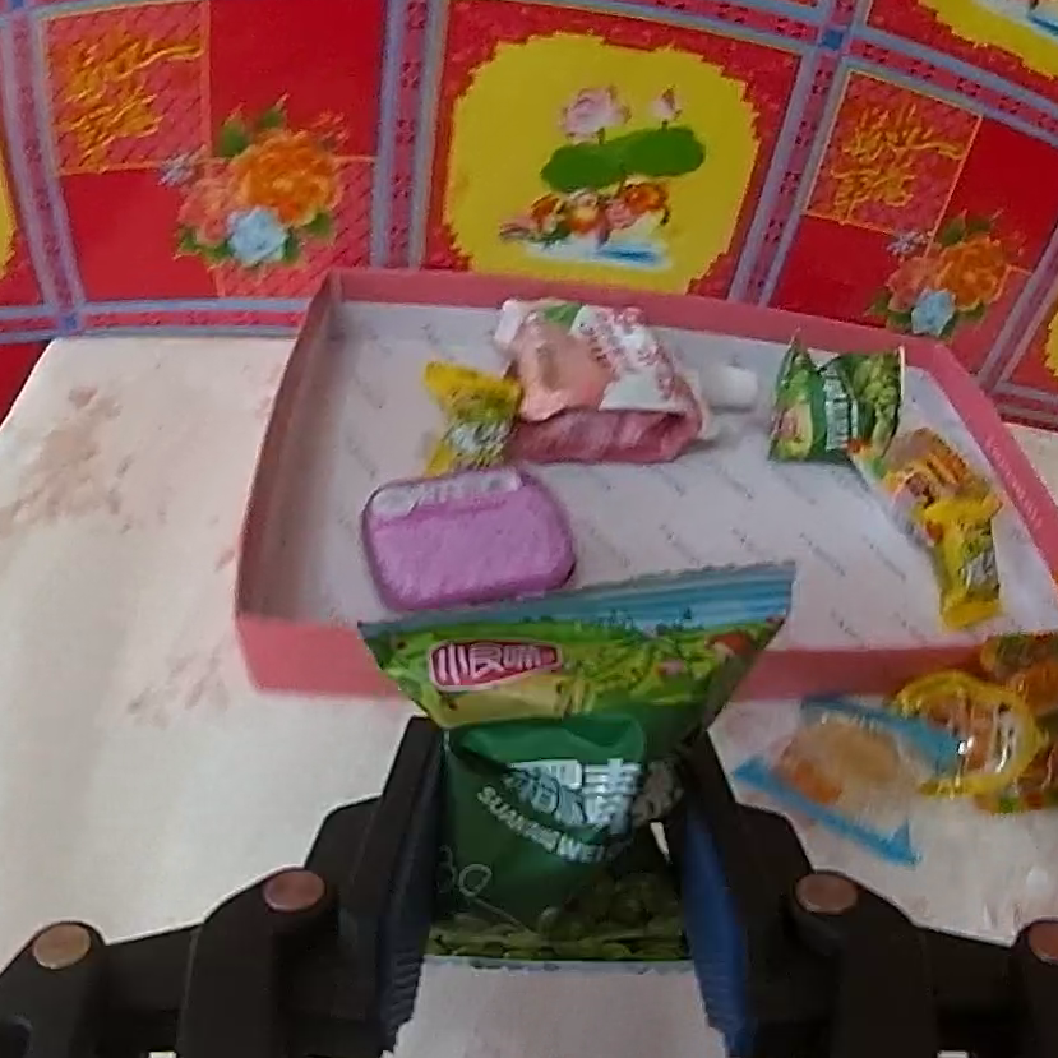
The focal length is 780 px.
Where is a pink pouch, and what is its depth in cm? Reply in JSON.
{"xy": [471, 536], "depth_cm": 22.2}
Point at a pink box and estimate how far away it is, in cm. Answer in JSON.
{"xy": [351, 421], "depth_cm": 27.3}
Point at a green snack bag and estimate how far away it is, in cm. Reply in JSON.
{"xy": [840, 410], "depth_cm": 28.6}
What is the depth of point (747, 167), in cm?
27.1
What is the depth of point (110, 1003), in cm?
6.1
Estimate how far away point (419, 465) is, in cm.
26.2
